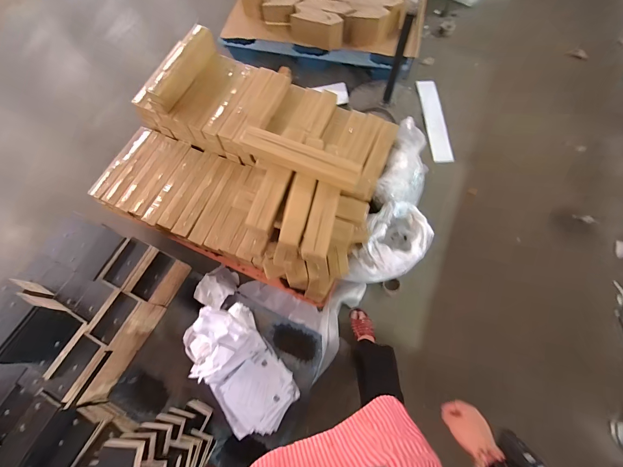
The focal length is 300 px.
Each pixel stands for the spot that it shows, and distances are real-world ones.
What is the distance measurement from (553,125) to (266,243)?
4.405ft

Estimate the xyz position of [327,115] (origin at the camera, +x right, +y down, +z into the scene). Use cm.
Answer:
(7.6, -55.1, 140.4)

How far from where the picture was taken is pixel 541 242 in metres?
1.241

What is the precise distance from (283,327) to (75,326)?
729 millimetres

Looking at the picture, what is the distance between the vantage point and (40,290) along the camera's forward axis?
1046mm

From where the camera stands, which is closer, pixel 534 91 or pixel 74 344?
pixel 74 344

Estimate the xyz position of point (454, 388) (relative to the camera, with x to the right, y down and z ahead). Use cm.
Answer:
(67.8, 73.5, 142.0)

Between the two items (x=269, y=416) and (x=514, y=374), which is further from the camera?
(x=514, y=374)

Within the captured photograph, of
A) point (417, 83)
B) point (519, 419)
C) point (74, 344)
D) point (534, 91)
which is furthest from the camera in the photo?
point (417, 83)

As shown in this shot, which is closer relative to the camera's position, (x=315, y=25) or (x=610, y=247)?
(x=610, y=247)

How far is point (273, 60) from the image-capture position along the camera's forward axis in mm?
1888

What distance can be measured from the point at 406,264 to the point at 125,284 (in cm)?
106.9

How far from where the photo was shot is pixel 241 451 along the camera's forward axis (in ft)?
3.859

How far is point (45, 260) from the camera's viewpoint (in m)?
1.136

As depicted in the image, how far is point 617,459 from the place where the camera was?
3.302ft

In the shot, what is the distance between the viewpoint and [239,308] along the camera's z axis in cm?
113.2

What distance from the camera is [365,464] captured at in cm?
59.2

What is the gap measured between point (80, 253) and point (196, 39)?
1001mm

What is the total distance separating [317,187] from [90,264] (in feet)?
3.008

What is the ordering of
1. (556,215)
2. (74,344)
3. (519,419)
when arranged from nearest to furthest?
(74,344), (519,419), (556,215)

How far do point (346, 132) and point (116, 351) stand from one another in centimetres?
129.8

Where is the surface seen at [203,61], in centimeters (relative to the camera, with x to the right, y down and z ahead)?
(-48.4, -77.0, 134.2)

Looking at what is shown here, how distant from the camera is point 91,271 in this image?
1.141 m
